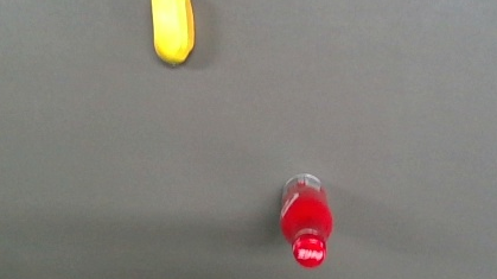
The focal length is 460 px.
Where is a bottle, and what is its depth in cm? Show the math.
Position in the image: (305, 211)
Edges: (281, 228), (331, 214)
Apparent size = √((331 - 281)² + (228 - 214)²) = 52 px
Physical size ≈ 5.1 cm
Distance = focal length · physical size / apparent size = 460 · 5.1 / 52 = 45.1 cm
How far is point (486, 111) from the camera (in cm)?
53.3
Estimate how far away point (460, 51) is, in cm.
52.2
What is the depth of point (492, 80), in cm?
52.7
